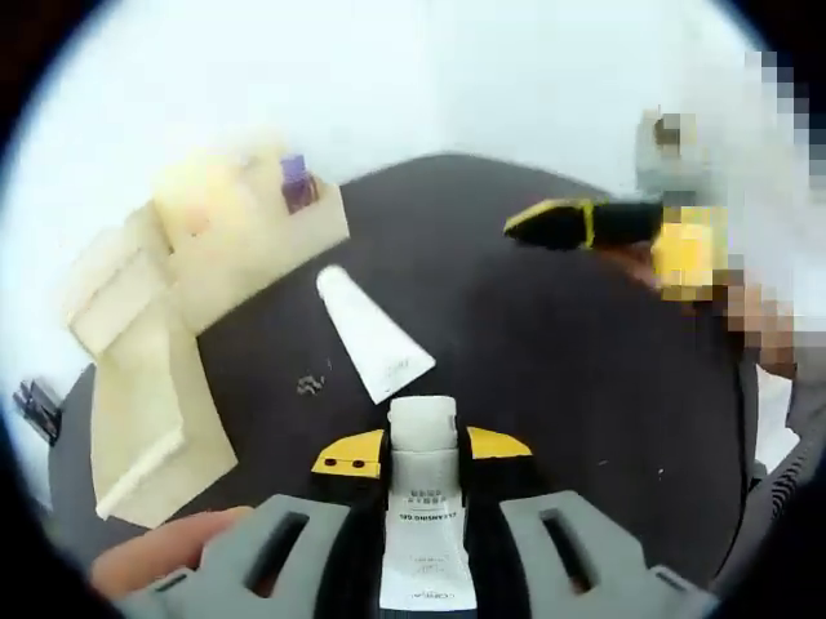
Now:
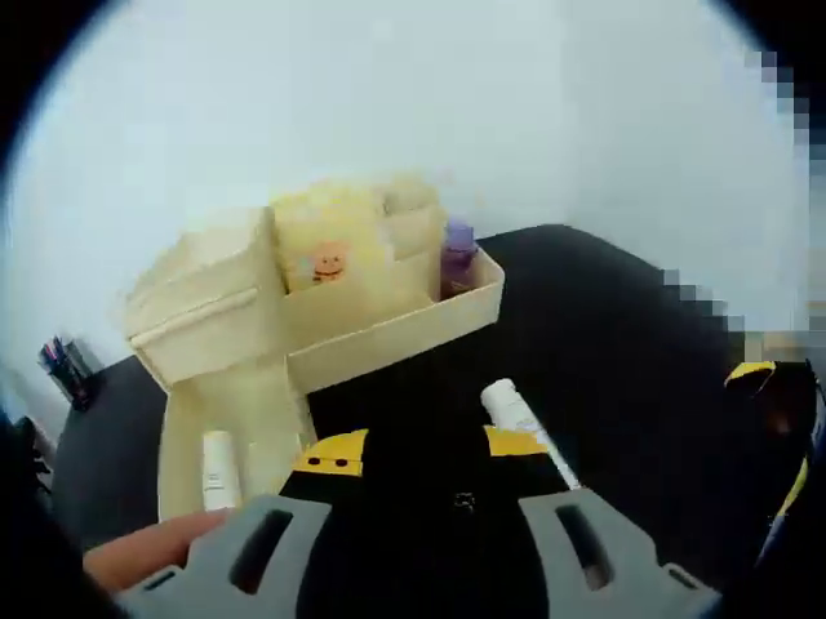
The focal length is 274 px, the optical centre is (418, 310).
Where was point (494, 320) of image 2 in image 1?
[347, 234]
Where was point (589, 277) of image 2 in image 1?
[456, 183]
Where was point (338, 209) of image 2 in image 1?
[204, 180]
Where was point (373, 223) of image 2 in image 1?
[233, 183]
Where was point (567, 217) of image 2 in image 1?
[443, 143]
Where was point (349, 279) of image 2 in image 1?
[216, 231]
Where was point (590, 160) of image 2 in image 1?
[454, 85]
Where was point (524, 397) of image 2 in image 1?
[367, 285]
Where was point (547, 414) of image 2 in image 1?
[390, 294]
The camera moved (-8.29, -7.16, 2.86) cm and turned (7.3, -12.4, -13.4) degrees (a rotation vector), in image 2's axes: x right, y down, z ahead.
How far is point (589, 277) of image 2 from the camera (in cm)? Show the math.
In image 1: (456, 183)
Lens distortion: too large to triangulate
Estimated depth ≈ 37.2 cm
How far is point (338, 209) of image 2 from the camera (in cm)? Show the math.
In image 1: (204, 180)
Lens distortion: too large to triangulate
Estimated depth ≈ 28.0 cm
